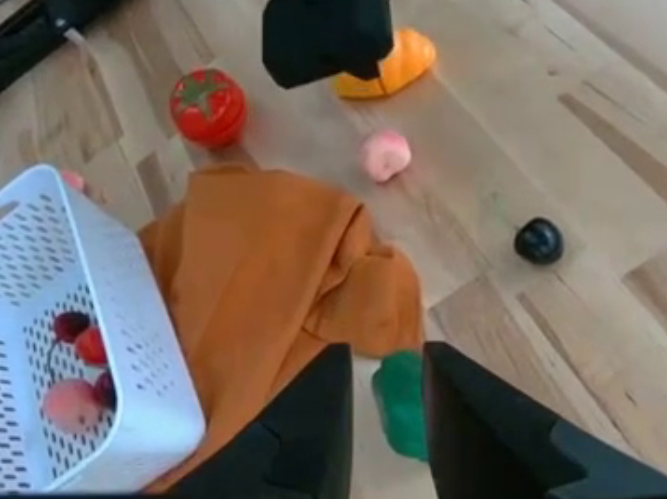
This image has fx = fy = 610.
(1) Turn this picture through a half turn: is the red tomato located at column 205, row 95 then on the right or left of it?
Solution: right
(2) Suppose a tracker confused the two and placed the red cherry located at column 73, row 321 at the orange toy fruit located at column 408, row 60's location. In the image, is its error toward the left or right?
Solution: right
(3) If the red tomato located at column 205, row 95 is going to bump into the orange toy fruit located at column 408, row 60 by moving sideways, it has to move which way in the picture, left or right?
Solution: right
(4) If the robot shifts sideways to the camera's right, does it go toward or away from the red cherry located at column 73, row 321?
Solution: away from
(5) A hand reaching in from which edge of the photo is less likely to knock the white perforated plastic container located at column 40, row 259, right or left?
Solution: right
